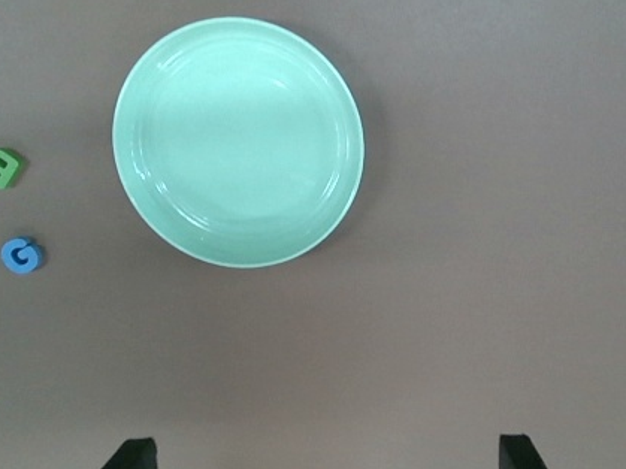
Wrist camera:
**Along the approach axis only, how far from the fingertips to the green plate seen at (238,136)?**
328 millimetres.

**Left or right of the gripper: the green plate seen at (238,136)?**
Left.

